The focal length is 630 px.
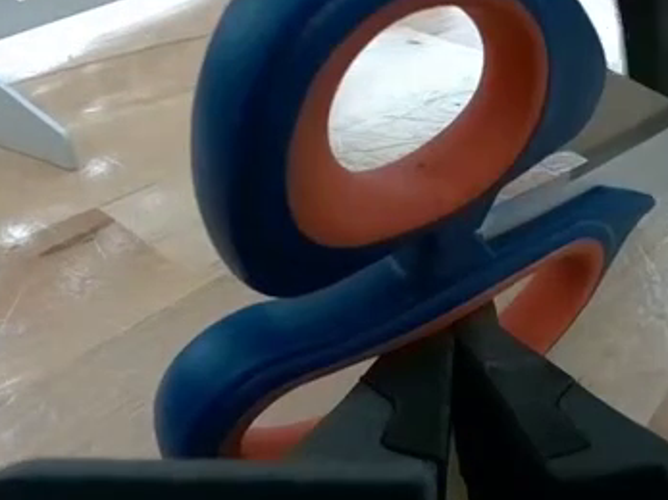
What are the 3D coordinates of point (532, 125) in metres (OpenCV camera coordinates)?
(0.030, -0.019, 0.090)

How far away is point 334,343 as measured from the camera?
0.09m

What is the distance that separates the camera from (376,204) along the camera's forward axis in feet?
0.28

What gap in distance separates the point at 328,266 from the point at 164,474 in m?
0.05

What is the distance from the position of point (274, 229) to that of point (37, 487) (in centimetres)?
4.3

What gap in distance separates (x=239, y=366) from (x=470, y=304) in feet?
0.12

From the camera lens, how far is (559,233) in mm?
104

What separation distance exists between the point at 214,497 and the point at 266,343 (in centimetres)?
5.5

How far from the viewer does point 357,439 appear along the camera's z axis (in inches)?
2.44

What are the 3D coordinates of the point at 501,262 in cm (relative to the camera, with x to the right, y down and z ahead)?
(2.7, 0.2, 9.7)

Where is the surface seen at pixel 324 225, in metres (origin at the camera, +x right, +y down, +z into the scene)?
(-0.001, -0.003, 0.079)

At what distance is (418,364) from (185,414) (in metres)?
0.04

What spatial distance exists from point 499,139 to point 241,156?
44 millimetres

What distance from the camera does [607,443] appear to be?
0.06 m

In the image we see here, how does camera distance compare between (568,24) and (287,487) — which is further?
(568,24)

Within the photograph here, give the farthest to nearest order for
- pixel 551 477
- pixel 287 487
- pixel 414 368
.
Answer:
pixel 414 368 > pixel 551 477 > pixel 287 487

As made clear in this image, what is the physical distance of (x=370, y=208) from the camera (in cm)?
8.4

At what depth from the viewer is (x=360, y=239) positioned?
84 millimetres

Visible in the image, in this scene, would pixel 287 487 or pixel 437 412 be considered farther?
pixel 437 412

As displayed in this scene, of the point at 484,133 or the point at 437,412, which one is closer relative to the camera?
the point at 437,412

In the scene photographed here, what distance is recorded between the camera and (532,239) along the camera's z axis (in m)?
0.10

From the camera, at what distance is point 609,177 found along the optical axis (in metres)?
0.12

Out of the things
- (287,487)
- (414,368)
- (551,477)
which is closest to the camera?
(287,487)
